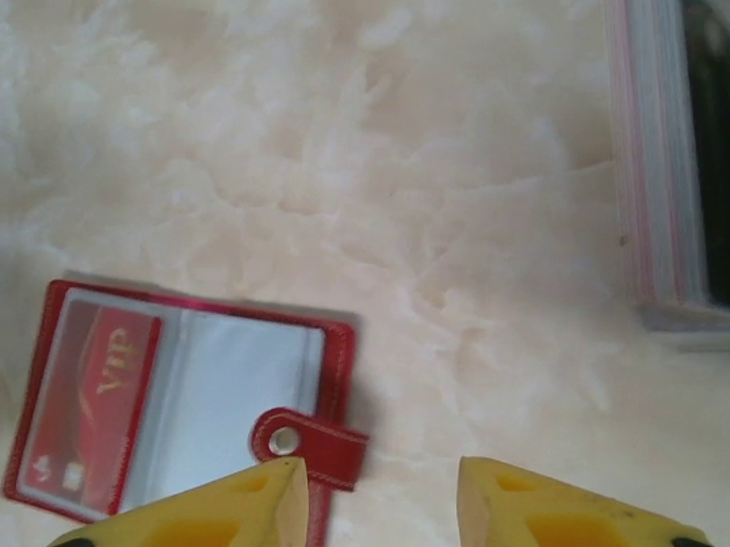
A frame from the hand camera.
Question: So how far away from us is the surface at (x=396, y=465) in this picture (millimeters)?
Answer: That's 203 mm.

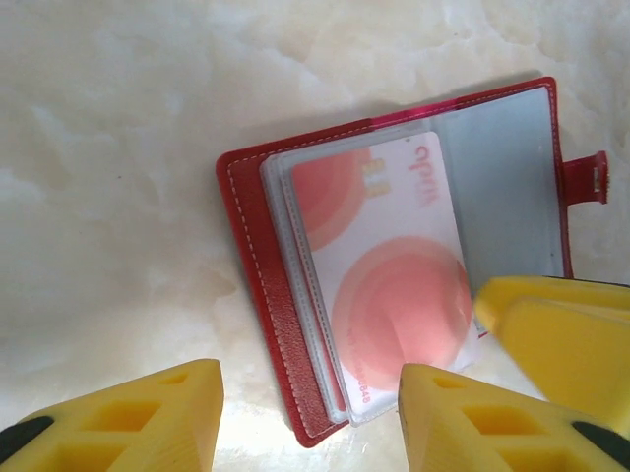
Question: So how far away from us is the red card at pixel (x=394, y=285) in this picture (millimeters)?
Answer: That's 131 mm.

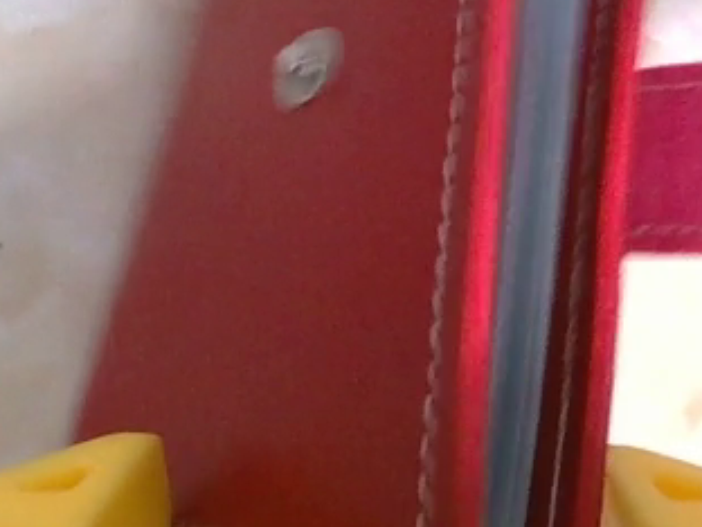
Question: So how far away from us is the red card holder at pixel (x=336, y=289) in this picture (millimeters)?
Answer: That's 90 mm.

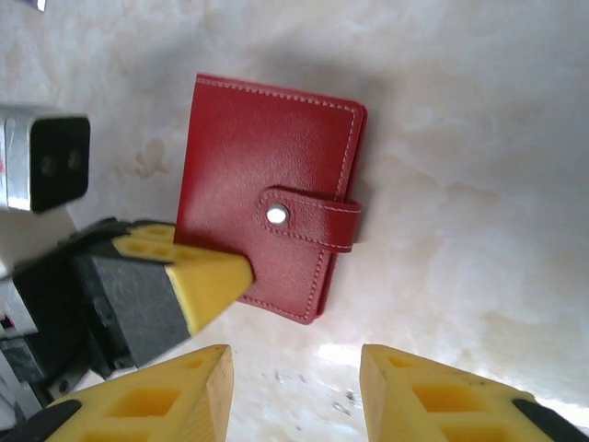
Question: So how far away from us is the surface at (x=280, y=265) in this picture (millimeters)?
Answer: That's 167 mm.

